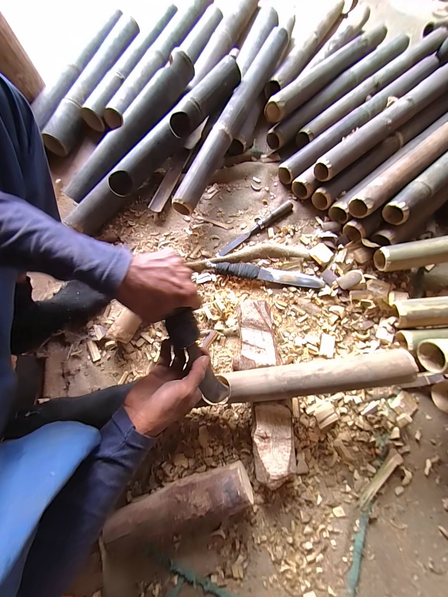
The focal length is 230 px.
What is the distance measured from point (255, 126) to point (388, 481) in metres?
0.914

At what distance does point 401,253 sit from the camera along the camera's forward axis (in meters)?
0.498

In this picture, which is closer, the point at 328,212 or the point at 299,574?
the point at 299,574

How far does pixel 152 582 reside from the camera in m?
0.399

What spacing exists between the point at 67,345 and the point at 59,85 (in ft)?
2.556

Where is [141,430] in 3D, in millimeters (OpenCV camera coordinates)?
(-100, 160, 279)

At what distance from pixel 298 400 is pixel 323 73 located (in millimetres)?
855

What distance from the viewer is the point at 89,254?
0.862 ft

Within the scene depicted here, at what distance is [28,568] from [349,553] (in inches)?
18.63

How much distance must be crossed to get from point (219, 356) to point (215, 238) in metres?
0.301

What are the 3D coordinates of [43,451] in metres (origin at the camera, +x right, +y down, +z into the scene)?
(-0.189, 0.160, 0.241)

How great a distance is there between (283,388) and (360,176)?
0.560 meters

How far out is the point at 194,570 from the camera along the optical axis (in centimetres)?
39.8

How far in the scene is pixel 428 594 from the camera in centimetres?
38.0

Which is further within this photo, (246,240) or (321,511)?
(246,240)

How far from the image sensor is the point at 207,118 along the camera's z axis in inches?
25.66

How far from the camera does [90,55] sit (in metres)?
0.734

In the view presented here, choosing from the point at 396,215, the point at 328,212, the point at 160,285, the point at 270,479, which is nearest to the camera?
the point at 160,285

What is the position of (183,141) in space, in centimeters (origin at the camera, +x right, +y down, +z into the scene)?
(-11.1, -42.8, 62.6)

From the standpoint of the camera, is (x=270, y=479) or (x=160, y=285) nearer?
(x=160, y=285)

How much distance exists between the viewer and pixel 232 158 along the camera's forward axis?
26.27 inches

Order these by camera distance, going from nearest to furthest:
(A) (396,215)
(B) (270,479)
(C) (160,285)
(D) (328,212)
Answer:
(C) (160,285), (B) (270,479), (A) (396,215), (D) (328,212)

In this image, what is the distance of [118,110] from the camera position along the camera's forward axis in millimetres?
672
